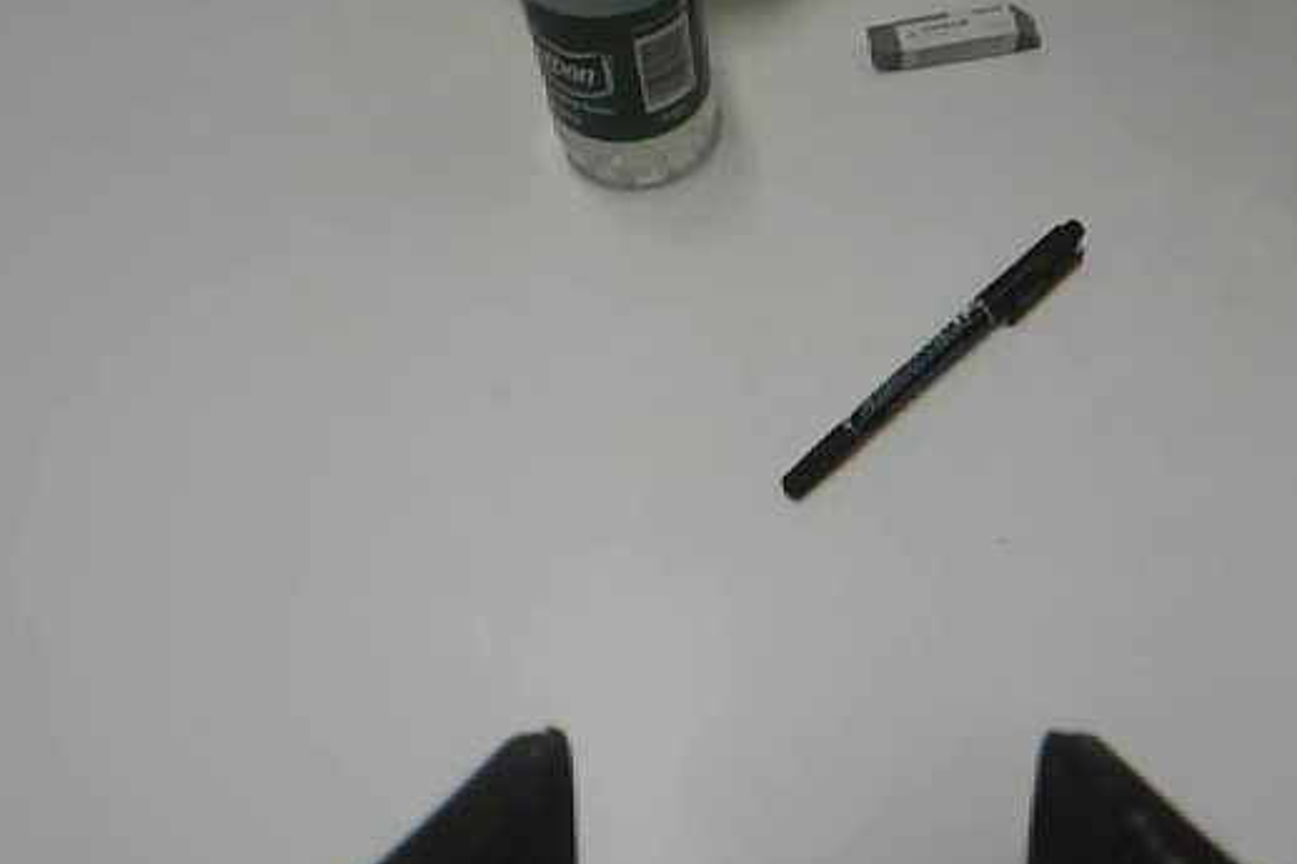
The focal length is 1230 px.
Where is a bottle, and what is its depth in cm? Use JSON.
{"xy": [619, 61], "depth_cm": 38.5}
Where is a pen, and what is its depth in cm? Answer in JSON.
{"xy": [932, 364], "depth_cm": 38.9}
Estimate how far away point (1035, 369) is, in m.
0.40
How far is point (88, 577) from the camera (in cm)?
37.3
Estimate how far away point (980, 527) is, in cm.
36.9
